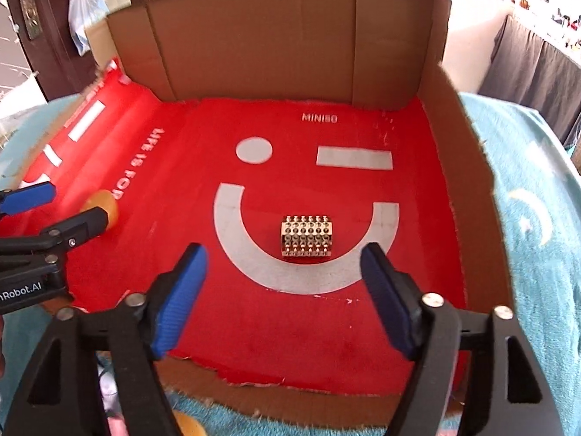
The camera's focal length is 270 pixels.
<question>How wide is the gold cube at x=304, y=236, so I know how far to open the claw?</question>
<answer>approx. 0.030 metres</answer>
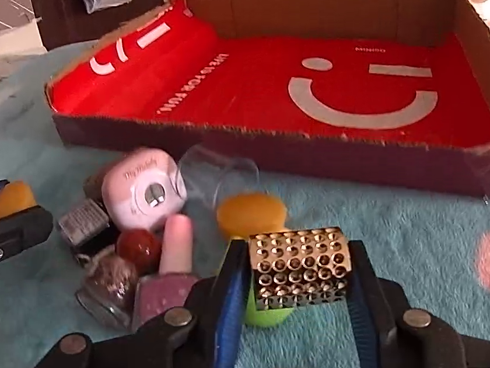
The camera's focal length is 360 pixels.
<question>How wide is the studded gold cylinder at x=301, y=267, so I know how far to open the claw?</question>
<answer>approx. 0.030 metres</answer>
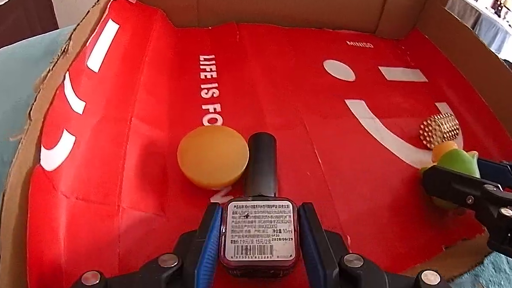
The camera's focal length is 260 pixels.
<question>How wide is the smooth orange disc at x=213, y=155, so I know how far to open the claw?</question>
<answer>approx. 0.038 metres</answer>
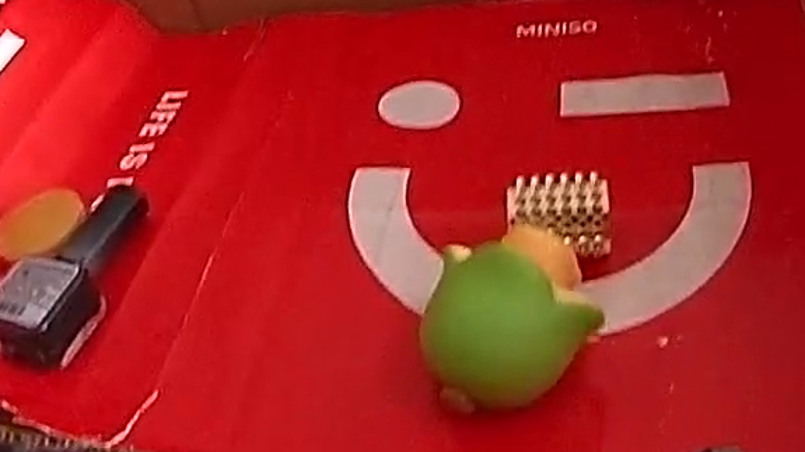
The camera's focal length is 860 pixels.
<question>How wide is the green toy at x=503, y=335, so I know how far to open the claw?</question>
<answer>approx. 0.039 metres</answer>
